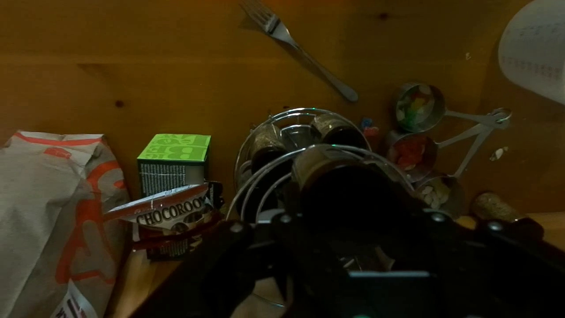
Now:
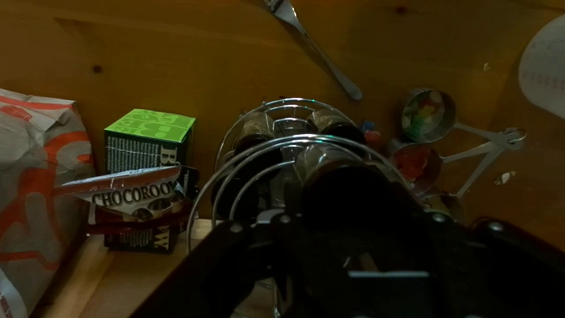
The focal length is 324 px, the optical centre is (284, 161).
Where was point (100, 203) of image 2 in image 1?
[144, 222]
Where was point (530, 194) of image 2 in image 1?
[523, 165]
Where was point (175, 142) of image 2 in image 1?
[199, 162]
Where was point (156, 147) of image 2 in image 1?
[183, 168]
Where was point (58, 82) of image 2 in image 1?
[87, 119]
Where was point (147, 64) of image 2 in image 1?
[163, 94]
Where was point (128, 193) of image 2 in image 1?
[166, 211]
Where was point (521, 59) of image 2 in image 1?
[499, 45]
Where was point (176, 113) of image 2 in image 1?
[193, 133]
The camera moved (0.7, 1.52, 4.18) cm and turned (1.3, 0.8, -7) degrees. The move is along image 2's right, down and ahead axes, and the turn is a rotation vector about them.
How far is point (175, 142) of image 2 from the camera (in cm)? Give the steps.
In image 1: (199, 162)
Lens distortion: small
Corrected for the turn = (199, 162) rotated by (-1.3, -0.8, 7) degrees = (194, 159)
Shift in x = 194 - 175 = 19 px
Pixels from centre = 194 - 284 = -90 px
Depth = (focal length * move right - pixels from centre * move ahead) / shift = (324 * 0.7 - (-90) * 4.18) / 19 = (226.8 - (-376.2)) / 19 = 603 / 19 = 31.7 cm
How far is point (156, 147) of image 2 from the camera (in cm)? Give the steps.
In image 1: (183, 168)
Lens distortion: small
Corrected for the turn = (183, 168) rotated by (-1.3, -0.8, 7) degrees = (177, 163)
Shift in x = 177 - 156 = 21 px
Pixels from centre = 177 - 284 = -107 px
Depth = (focal length * move right - pixels from centre * move ahead) / shift = (324 * 0.7 - (-107) * 4.18) / 21 = (226.8 - (-447.26)) / 21 = 674.06 / 21 = 32.1 cm
